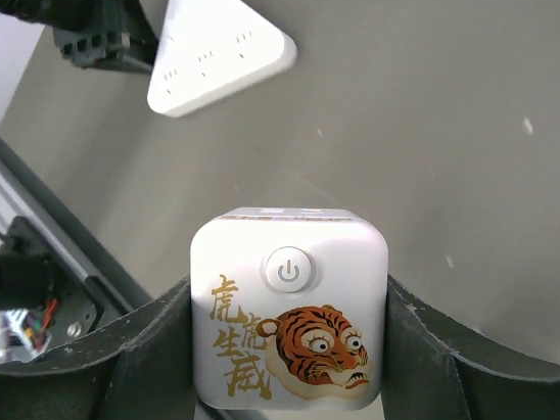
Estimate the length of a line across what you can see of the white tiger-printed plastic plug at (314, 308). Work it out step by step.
Physical span: about 5.4 cm
Endpoints: (194, 307), (385, 310)
Span in pixels = sqrt((385 - 194)^2 + (310 - 307)^2) = 191 px
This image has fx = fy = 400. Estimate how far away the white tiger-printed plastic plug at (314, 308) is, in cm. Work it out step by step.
Depth = focal length * physical span / span in pixels = 400 * 5.4 / 191 = 11.3 cm
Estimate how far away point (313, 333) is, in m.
0.112
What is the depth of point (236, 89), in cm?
37.8
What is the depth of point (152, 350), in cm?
8.8
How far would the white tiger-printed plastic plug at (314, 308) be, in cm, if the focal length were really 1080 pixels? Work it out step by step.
Depth = focal length * physical span / span in pixels = 1080 * 5.4 / 191 = 30.5 cm
